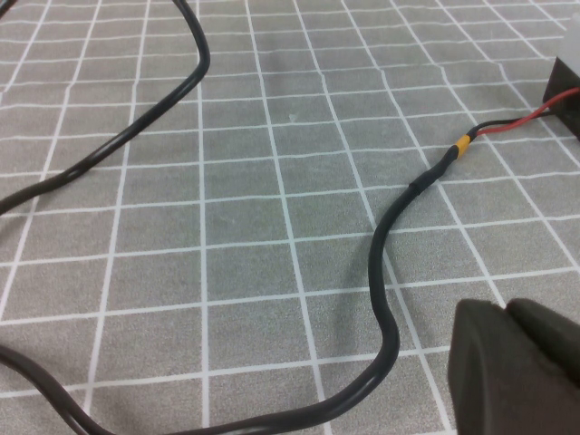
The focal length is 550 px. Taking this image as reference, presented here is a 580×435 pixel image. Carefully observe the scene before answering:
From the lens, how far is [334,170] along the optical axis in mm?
344

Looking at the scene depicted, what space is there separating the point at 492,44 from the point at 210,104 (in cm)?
24.0

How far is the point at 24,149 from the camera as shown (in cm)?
37.5

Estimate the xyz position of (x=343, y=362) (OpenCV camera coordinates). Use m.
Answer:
(0.023, 0.062, 0.245)

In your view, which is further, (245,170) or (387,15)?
(387,15)

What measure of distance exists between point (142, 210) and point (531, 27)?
1.219 feet

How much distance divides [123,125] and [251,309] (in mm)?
190

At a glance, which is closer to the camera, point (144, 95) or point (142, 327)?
point (142, 327)

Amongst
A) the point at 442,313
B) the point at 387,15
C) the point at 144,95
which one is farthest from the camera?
the point at 387,15

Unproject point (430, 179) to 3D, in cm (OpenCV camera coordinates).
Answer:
(8.3, -2.6, 32.9)

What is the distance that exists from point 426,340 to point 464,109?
0.662 ft

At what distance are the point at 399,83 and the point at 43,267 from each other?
0.278 m

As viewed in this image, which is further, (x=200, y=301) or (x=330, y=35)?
(x=330, y=35)

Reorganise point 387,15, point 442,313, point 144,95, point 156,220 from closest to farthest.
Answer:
point 442,313 < point 156,220 < point 144,95 < point 387,15

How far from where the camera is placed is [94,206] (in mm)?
331

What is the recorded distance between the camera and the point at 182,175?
34.8 cm

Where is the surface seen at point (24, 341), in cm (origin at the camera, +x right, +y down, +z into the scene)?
(-12.8, 5.7, 26.6)

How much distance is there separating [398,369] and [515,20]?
0.382 meters

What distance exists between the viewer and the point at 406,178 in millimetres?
336

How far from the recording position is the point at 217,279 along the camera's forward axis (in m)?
0.284

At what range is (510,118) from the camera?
38.0 centimetres

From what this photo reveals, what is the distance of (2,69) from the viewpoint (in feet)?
1.502

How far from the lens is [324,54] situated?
0.457 m
